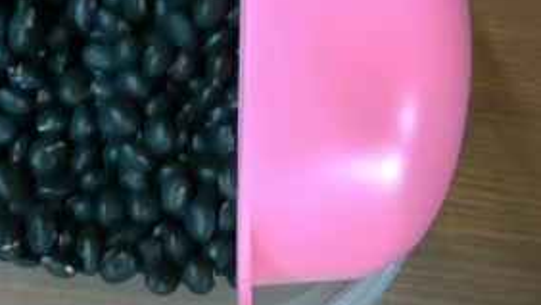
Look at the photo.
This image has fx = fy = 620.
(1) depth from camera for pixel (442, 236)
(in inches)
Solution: 8.9 inches
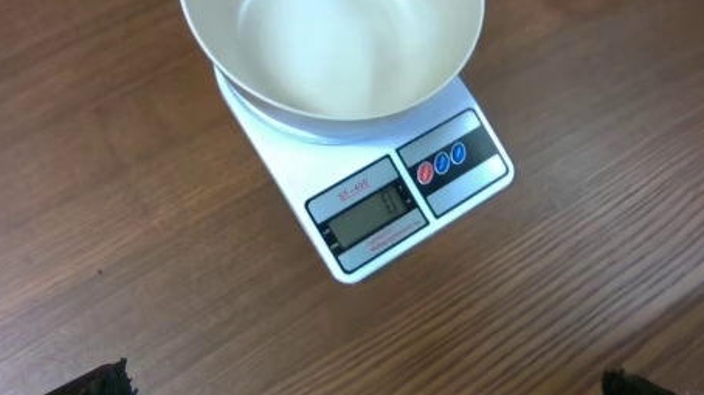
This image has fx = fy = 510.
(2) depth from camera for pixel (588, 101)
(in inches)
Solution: 15.8 inches
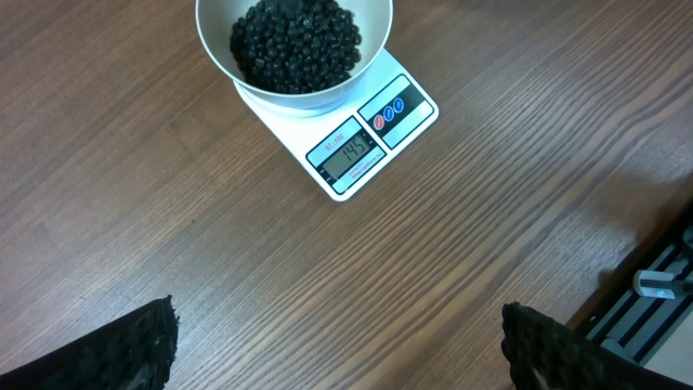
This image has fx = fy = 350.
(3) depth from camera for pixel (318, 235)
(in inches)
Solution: 14.5 inches
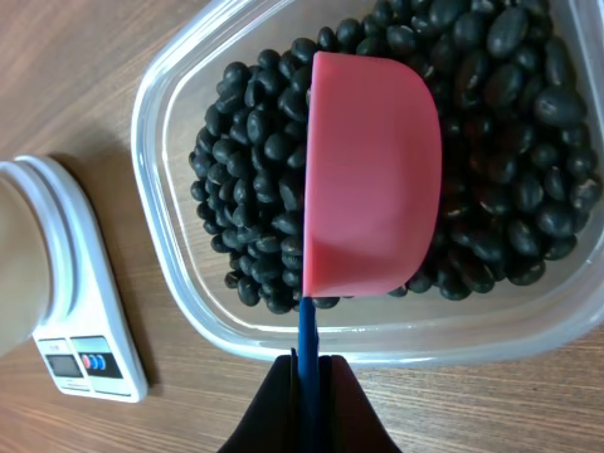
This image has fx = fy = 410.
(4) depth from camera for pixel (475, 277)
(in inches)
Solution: 4.5 inches
